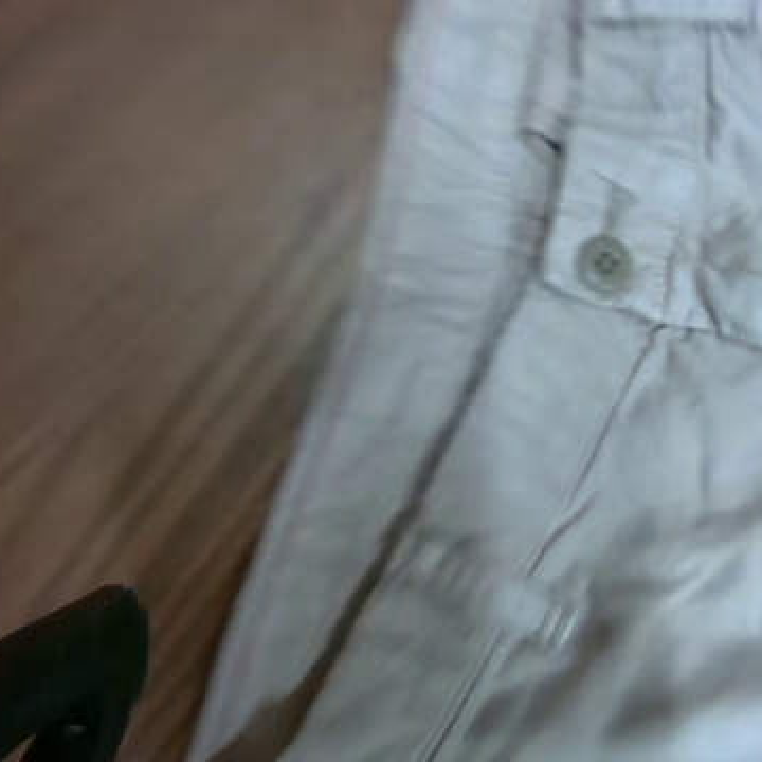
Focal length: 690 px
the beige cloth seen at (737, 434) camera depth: 22.5 cm
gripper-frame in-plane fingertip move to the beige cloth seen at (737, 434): right: 8.5 cm / down: 4.2 cm
